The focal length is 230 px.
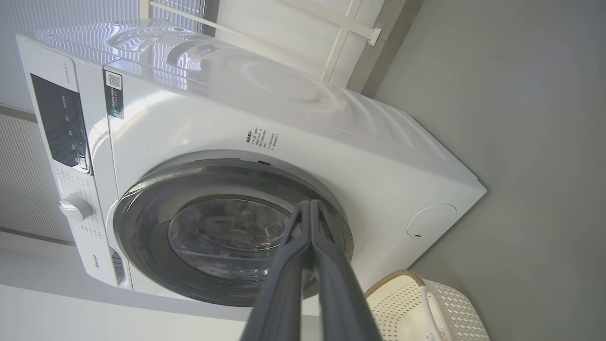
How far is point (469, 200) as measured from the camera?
0.41 m

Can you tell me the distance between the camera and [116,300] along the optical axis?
3.568 ft

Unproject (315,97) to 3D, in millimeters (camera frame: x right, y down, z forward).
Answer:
(23, -147, 470)

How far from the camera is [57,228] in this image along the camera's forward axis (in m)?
1.19

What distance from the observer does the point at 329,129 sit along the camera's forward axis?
369 millimetres

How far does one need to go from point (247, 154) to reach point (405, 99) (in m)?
0.59

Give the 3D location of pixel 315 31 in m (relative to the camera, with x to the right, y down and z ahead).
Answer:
(0.043, -0.532, 0.880)

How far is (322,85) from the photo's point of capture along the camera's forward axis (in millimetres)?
570

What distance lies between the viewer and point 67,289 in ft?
3.46

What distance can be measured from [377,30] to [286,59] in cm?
36.0

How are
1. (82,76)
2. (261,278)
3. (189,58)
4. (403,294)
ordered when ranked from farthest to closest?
(261,278)
(403,294)
(189,58)
(82,76)

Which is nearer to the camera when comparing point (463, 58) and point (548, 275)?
point (548, 275)

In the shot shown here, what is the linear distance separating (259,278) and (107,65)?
0.51 metres

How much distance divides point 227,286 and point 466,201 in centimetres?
56.2

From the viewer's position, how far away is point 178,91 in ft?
0.99

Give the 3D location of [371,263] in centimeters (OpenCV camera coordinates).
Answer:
(15.3, 21.3, 52.0)

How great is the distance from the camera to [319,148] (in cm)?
34.8

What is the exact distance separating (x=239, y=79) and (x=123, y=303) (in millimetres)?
1325

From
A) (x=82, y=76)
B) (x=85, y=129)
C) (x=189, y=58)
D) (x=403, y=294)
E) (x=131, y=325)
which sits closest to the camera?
(x=82, y=76)

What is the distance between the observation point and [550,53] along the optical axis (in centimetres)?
36.5

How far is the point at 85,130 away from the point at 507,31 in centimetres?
80.2

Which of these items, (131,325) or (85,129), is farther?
(131,325)

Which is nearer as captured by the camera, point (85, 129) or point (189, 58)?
point (85, 129)
